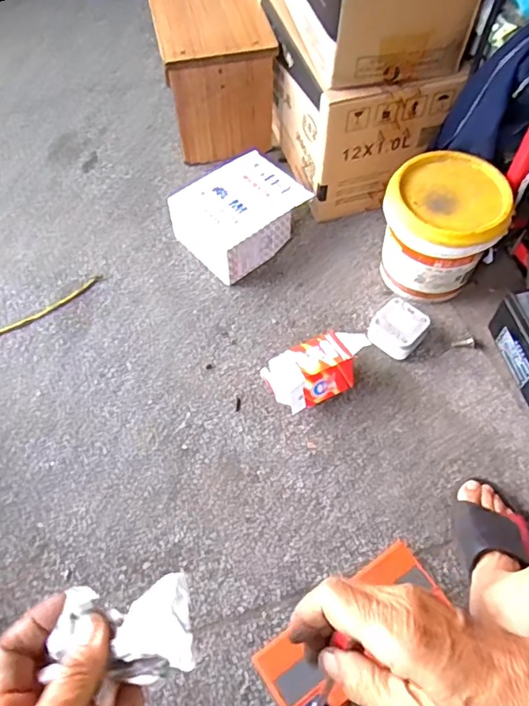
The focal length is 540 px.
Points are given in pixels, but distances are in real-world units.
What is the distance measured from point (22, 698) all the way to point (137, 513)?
459 millimetres

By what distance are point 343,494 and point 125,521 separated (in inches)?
11.54

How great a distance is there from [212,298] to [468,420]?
1.443 feet

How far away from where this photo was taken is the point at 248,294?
90.4cm

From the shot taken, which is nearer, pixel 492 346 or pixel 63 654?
pixel 63 654

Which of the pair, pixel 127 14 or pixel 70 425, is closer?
pixel 70 425

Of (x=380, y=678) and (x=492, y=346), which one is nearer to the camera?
(x=380, y=678)

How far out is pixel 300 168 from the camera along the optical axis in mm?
988

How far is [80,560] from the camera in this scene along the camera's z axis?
68.1cm

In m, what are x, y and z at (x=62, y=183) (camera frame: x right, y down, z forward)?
(-0.392, -0.328, 1.038)

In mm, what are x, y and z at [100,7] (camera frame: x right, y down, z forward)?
(-406, -857, 1337)

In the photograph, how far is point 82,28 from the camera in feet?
4.245

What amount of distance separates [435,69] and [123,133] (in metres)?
0.629

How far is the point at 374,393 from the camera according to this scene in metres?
0.808

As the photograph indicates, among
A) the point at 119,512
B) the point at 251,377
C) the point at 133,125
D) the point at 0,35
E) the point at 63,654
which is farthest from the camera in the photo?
the point at 0,35

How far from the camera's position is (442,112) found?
846 millimetres

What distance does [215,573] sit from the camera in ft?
2.214

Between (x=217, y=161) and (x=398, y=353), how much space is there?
1.749 feet

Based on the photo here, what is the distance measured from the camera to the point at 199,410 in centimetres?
79.2

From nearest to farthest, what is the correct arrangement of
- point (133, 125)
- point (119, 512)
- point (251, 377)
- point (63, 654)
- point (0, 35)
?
point (63, 654) → point (119, 512) → point (251, 377) → point (133, 125) → point (0, 35)

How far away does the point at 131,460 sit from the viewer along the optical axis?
0.751 meters

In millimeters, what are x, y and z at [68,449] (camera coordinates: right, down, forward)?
(-278, 137, 759)

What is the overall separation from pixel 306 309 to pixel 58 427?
0.424 metres
